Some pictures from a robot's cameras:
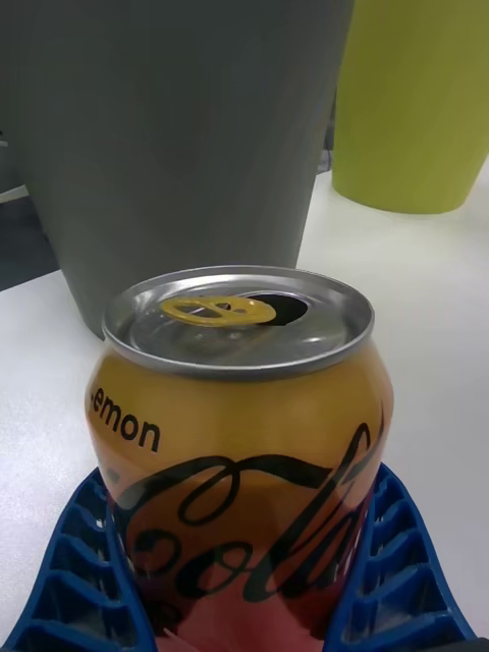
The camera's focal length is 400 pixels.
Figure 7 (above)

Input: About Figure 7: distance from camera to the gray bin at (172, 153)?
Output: approx. 6.6 inches
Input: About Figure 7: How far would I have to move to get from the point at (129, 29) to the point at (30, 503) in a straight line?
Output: approx. 7.7 inches
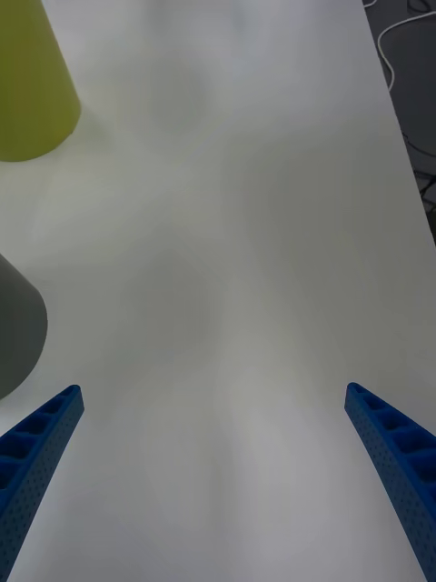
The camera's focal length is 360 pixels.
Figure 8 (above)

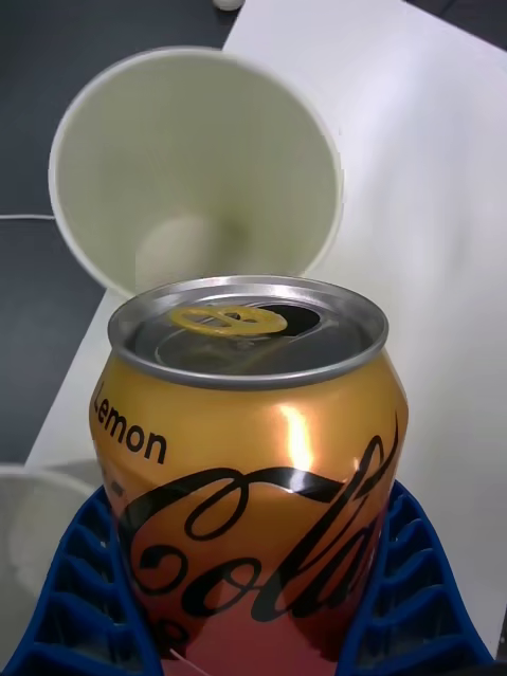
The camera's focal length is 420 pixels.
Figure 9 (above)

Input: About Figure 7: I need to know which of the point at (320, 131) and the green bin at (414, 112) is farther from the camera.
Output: the green bin at (414, 112)
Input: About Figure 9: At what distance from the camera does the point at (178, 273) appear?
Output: approx. 20.2 inches
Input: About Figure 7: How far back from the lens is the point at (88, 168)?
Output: approx. 6.8 inches
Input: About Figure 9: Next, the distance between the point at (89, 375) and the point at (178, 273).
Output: approx. 6.3 inches
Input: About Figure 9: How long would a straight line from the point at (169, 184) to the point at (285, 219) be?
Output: approx. 5.7 inches
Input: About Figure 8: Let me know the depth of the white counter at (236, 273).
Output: approx. 15.8 inches
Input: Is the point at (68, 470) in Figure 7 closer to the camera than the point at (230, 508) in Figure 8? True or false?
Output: true
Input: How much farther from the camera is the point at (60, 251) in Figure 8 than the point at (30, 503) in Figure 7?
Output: 9.8 inches
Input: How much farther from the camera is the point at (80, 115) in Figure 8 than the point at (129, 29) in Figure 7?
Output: 14.8 inches
